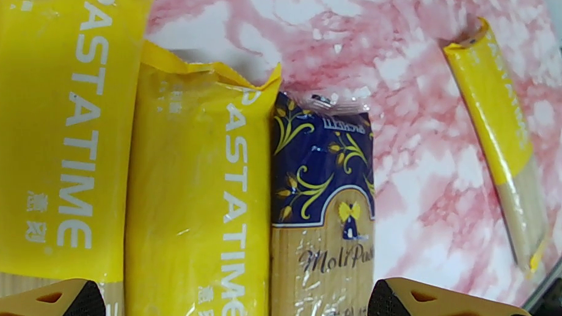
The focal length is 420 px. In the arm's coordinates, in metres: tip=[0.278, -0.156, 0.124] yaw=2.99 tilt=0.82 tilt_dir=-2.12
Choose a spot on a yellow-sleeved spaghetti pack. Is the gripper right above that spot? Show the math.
Yellow-sleeved spaghetti pack: at (197, 200)
Going straight down, the gripper lands at: (130, 251)
Offset right in the image: about 0.031 m
Offset up in the image: about 0.025 m
Image right, in the arm's axes = (cos(yaw), sin(yaw)) = (cos(2.99), sin(2.99)) = (-0.989, 0.151)
Image up, in the arm's axes = (-sin(yaw), cos(yaw)) = (-0.151, -0.989)
Move = offset right * image right + offset up * image up = 0.031 * (-0.989, 0.151) + 0.025 * (-0.151, -0.989) = (-0.034, -0.020) m
Target = tip + move = (0.278, -0.156) + (-0.034, -0.020) = (0.244, -0.176) m
Distance to move = sqrt((-0.034)^2 + (-0.020)^2) = 0.039 m
Lined up (within 0.02 m)? 0.039 >= 0.02, so no
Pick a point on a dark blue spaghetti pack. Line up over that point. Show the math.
Dark blue spaghetti pack: at (325, 176)
Going straight down, the gripper lands at: (130, 251)
Offset right in the image: about 0.103 m
Offset up in the image: about 0.037 m
Image right, in the arm's axes = (cos(yaw), sin(yaw)) = (cos(2.99), sin(2.99)) = (-0.989, 0.151)
Image up, in the arm's axes = (-sin(yaw), cos(yaw)) = (-0.151, -0.989)
Move = offset right * image right + offset up * image up = 0.103 * (-0.989, 0.151) + 0.037 * (-0.151, -0.989) = (-0.107, -0.021) m
Target = tip + move = (0.278, -0.156) + (-0.107, -0.021) = (0.171, -0.177) m
Distance to move = sqrt((-0.107)^2 + (-0.021)^2) = 0.109 m
Lined up to begin with (within 0.02 m)? 0.109 >= 0.02, so no
